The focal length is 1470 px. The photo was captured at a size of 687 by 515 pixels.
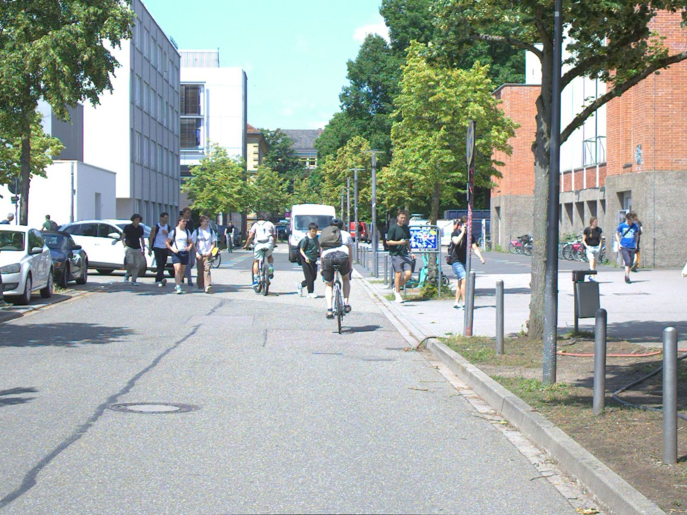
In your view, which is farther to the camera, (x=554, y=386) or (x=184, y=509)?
(x=554, y=386)

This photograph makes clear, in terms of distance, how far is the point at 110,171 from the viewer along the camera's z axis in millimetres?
77197

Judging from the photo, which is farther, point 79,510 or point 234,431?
point 234,431

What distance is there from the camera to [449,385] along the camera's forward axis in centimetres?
1470

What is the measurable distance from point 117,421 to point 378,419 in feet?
6.84

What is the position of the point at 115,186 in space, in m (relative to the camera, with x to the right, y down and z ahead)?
(-12.32, -3.81, 79.29)

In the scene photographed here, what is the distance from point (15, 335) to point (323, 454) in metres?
11.0

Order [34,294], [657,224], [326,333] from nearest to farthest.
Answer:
[326,333]
[34,294]
[657,224]

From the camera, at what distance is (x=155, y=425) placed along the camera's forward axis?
1133 centimetres

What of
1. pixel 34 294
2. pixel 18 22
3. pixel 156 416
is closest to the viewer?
pixel 156 416

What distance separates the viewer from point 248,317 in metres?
24.8

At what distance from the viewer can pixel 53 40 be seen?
2927 centimetres

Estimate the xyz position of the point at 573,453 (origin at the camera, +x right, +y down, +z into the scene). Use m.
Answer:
(1.47, 1.24, 9.42)

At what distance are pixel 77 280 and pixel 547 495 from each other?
25746mm

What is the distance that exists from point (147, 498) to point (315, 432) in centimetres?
302

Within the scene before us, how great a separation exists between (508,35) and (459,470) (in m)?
10.1

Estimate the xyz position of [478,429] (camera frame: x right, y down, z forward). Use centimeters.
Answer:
(103, 131, 1129)

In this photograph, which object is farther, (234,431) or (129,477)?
(234,431)

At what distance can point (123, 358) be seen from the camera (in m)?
17.1

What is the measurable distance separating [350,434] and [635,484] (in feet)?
10.5

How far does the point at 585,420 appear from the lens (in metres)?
10.7

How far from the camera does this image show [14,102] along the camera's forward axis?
103 ft

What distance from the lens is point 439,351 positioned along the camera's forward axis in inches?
748
